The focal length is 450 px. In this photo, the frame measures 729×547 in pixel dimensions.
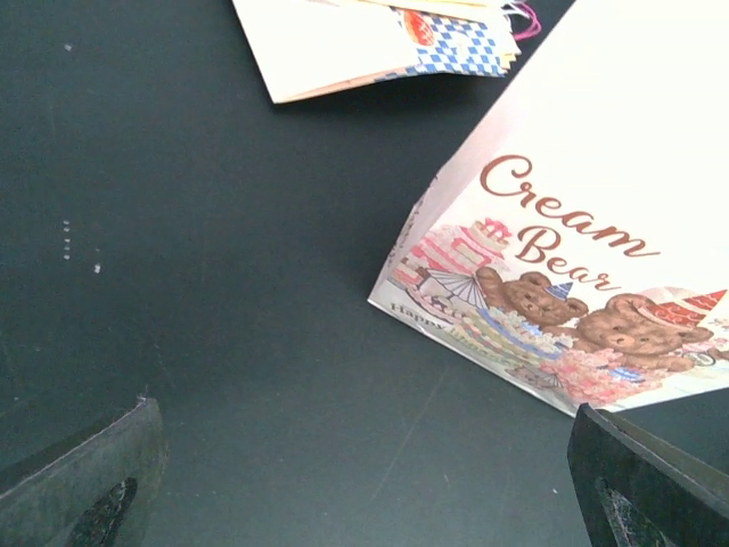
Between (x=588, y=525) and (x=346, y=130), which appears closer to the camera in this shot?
(x=588, y=525)

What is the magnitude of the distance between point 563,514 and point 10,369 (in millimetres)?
395

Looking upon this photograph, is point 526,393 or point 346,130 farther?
point 346,130

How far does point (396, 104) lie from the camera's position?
46.8cm

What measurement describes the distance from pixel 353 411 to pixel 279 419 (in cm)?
5.3

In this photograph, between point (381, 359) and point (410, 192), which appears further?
point (410, 192)

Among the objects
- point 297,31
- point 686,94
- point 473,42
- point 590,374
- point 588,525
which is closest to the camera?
point 588,525

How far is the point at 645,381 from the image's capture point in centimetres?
29.0

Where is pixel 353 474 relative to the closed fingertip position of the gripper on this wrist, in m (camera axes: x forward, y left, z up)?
(0.208, 0.009, -0.102)

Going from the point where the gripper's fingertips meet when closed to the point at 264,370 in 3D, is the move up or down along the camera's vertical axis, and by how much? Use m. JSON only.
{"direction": "down", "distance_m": 0.033}

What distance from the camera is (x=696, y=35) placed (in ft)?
0.446

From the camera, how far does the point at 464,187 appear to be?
224 mm

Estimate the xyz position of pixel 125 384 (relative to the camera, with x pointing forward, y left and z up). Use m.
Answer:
(0.279, 0.151, -0.068)

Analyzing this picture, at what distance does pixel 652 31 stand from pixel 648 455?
0.138 metres

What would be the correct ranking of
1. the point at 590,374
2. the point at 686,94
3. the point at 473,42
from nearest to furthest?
the point at 686,94 < the point at 590,374 < the point at 473,42

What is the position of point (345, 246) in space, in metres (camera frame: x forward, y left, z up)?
(0.375, 0.016, 0.025)

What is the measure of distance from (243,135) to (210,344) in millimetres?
188

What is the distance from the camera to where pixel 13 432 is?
25.0 cm

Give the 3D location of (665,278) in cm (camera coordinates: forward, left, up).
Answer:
(20.8, -14.2, -0.1)

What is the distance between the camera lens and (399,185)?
0.422m

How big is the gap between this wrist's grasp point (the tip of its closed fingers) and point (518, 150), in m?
0.145

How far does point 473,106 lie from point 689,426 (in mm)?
395

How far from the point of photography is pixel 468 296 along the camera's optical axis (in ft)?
0.956

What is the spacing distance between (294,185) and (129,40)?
19.5 centimetres

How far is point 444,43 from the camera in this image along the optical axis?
475 millimetres

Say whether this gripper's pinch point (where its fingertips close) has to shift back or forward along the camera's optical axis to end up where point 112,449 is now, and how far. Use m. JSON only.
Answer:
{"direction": "back", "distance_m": 0.020}

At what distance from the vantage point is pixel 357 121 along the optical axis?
0.438 meters
